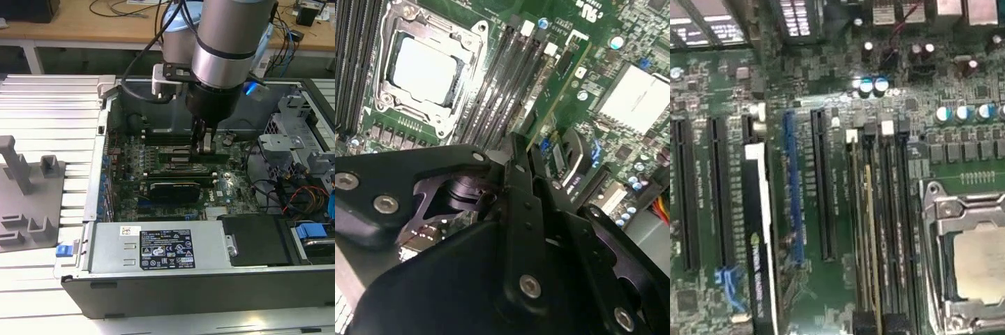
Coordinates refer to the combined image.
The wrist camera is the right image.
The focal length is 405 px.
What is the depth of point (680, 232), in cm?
23.7
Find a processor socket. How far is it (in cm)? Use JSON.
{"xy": [989, 268], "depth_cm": 24.3}
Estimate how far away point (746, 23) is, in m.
0.212
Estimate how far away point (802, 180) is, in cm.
24.6
